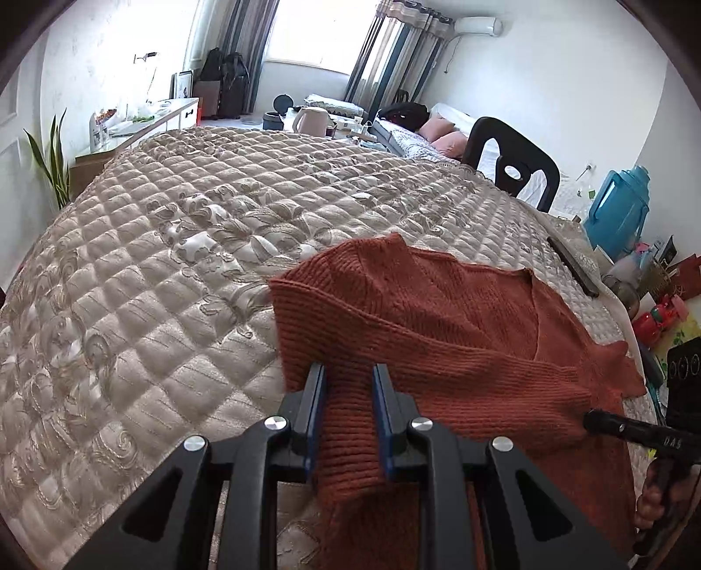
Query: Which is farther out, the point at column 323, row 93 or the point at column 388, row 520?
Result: the point at column 323, row 93
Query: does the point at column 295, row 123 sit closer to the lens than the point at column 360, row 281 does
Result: no
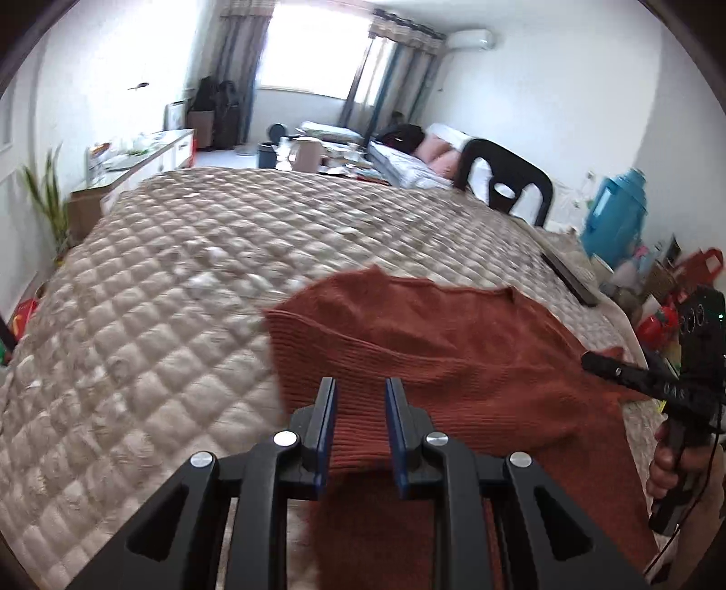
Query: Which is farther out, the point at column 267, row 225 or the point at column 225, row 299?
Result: the point at column 267, row 225
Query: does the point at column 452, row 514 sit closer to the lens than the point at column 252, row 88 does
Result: yes
